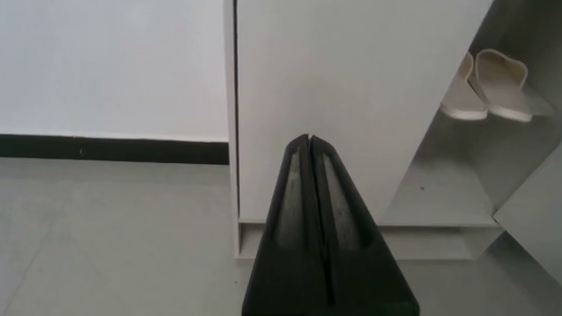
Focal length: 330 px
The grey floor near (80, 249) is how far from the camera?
49.9 centimeters
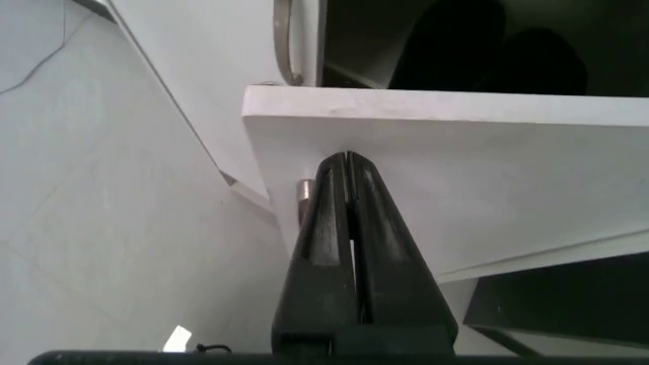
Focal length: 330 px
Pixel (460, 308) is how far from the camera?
88.8 centimeters
